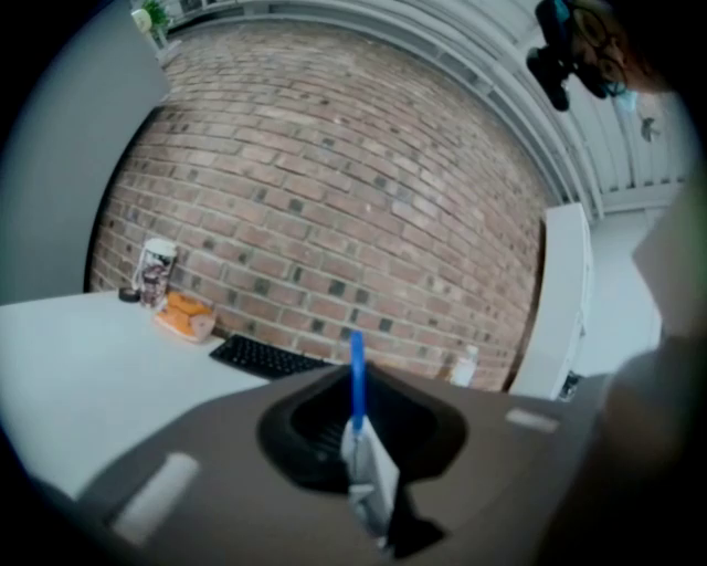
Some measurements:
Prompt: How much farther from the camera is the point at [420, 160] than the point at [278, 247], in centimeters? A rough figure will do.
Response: 8 centimetres

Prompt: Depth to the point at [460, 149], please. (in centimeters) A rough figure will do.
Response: 54 centimetres

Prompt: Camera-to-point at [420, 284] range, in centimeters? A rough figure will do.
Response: 51 centimetres

